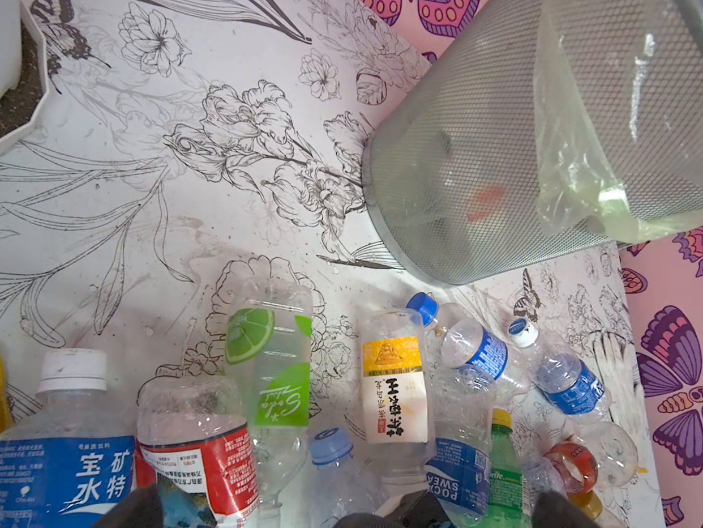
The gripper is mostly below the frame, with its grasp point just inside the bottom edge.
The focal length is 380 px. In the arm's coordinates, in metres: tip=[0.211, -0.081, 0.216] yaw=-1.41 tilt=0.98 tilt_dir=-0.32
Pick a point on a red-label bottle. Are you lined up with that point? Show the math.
Red-label bottle: at (199, 469)
Going straight down, the gripper lands at: (201, 480)
Offset right in the image ≈ -0.001 m
Offset up in the image ≈ 0.005 m
Image right, in the arm's axes = (cos(yaw), sin(yaw)) = (cos(-1.41), sin(-1.41)) = (0.160, -0.987)
Image up, in the arm's axes = (-sin(yaw), cos(yaw)) = (0.987, 0.160)
Move = offset right × image right + offset up × image up = -0.001 × (0.160, -0.987) + 0.005 × (0.987, 0.160) = (0.005, 0.002) m
New position = tip + move = (0.211, -0.081) + (0.005, 0.002) = (0.216, -0.079) m
Length of the move = √(0.005² + 0.002²) = 0.005 m
Lined up (within 0.02 m)? 0.005 < 0.02, so yes
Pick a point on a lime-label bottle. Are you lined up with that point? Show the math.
Lime-label bottle: at (272, 368)
Going straight down, the gripper lands at: (201, 480)
Offset right in the image ≈ 0.043 m
Offset up in the image ≈ 0.062 m
Image right, in the arm's axes = (cos(yaw), sin(yaw)) = (cos(-1.41), sin(-1.41)) = (0.160, -0.987)
Image up, in the arm's axes = (-sin(yaw), cos(yaw)) = (0.987, 0.160)
Move = offset right × image right + offset up × image up = 0.043 × (0.160, -0.987) + 0.062 × (0.987, 0.160) = (0.068, -0.033) m
New position = tip + move = (0.211, -0.081) + (0.068, -0.033) = (0.279, -0.114) m
Length of the move = √(0.068² + (-0.033)²) = 0.076 m
Lined up (within 0.02 m)? 0.076 ≥ 0.02, so no
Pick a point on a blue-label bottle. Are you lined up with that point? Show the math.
Blue-label bottle: at (58, 462)
Going straight down, the gripper lands at: (201, 480)
Offset right in the image ≈ -0.062 m
Offset up in the image ≈ 0.009 m
Image right, in the arm's axes = (cos(yaw), sin(yaw)) = (cos(-1.41), sin(-1.41)) = (0.160, -0.987)
Image up, in the arm's axes = (-sin(yaw), cos(yaw)) = (0.987, 0.160)
Move = offset right × image right + offset up × image up = -0.062 × (0.160, -0.987) + 0.009 × (0.987, 0.160) = (-0.001, 0.063) m
New position = tip + move = (0.211, -0.081) + (-0.001, 0.063) = (0.210, -0.018) m
Length of the move = √((-0.001)² + 0.063²) = 0.063 m
Lined up (within 0.02 m)? 0.063 ≥ 0.02, so no
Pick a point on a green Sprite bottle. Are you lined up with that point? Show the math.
Green Sprite bottle: at (502, 509)
Going straight down, the gripper lands at: (201, 480)
Offset right in the image ≈ 0.282 m
Offset up in the image ≈ -0.037 m
Image right, in the arm's axes = (cos(yaw), sin(yaw)) = (cos(-1.41), sin(-1.41)) = (0.160, -0.987)
Image up, in the arm's axes = (-sin(yaw), cos(yaw)) = (0.987, 0.160)
Move = offset right × image right + offset up × image up = 0.282 × (0.160, -0.987) + (-0.037) × (0.987, 0.160) = (0.009, -0.284) m
New position = tip + move = (0.211, -0.081) + (0.009, -0.284) = (0.220, -0.365) m
Length of the move = √(0.009² + (-0.284)²) = 0.284 m
Lined up (within 0.02 m)? 0.284 ≥ 0.02, so no
